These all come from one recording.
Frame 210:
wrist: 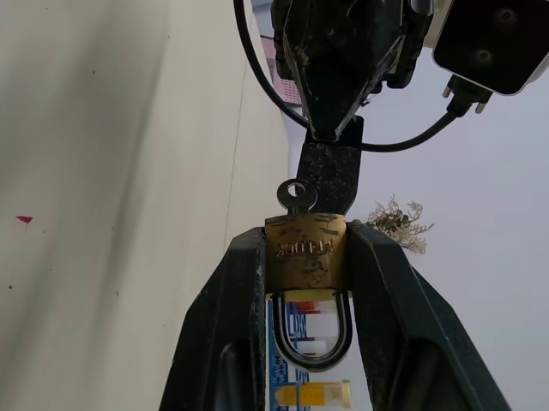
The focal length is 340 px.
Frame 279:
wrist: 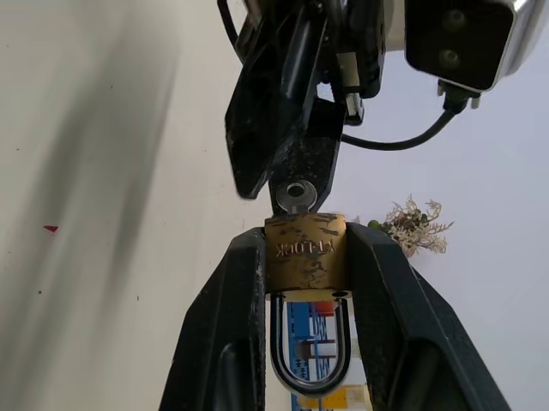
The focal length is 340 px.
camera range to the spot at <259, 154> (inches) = 3.8
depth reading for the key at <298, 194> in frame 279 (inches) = 4.9
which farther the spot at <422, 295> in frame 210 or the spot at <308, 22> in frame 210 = spot at <308, 22> in frame 210
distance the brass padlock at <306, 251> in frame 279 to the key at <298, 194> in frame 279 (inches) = 1.5
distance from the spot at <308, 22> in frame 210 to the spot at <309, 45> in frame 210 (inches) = 0.3
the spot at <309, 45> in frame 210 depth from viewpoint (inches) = 3.9
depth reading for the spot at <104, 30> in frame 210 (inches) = 8.2
